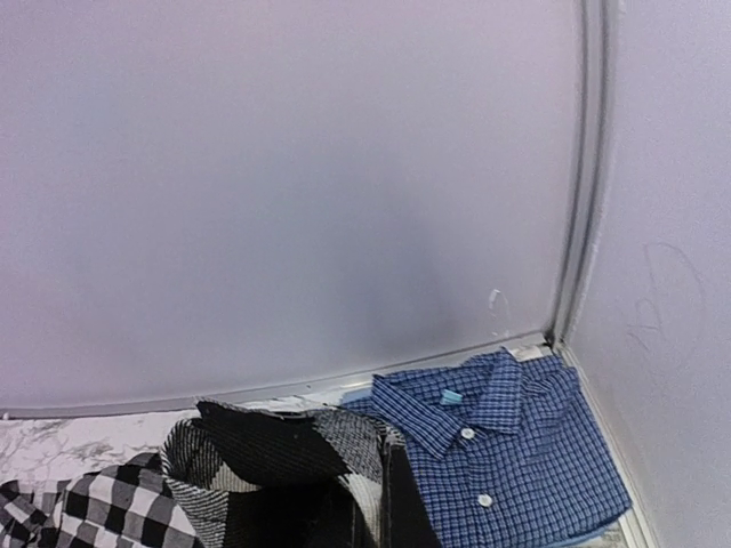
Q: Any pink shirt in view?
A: no
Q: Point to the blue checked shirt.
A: (503, 457)
